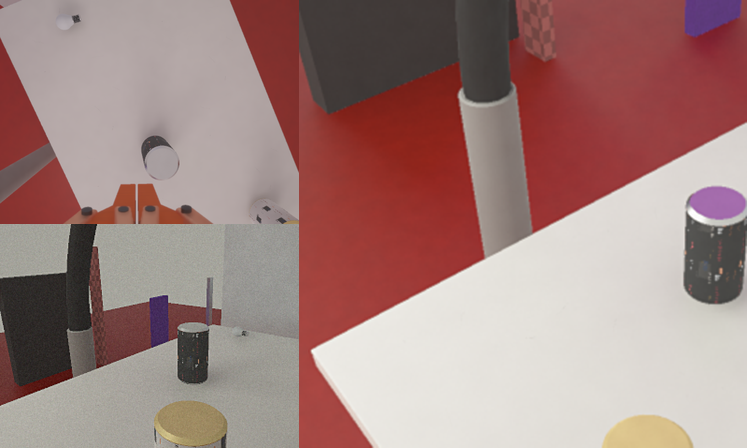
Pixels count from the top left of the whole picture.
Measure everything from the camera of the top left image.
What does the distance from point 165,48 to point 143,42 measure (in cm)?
5.4

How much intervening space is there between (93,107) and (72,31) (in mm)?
179

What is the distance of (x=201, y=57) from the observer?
1.804ft

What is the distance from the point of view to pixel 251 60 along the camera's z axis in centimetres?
56.1

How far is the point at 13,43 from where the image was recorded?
0.509 metres

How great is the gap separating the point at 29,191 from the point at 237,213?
128.5cm

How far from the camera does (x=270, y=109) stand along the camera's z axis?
57.3 cm

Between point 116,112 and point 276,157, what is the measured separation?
40.5 cm

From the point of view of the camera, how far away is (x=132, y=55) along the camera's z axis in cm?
53.5

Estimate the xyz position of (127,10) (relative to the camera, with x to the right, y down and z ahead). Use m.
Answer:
(-0.051, -0.232, 0.527)

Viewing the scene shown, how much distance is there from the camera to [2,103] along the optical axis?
1.366 m

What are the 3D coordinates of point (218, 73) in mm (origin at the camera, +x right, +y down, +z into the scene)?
(164, -90, 556)

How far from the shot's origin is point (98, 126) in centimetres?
53.9

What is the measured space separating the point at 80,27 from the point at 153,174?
360 mm

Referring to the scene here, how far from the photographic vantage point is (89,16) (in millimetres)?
521

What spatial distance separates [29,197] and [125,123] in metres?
1.214

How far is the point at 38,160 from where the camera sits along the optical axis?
1012 mm

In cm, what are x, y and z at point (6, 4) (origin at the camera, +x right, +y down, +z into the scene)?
(-39.8, -30.0, 63.2)
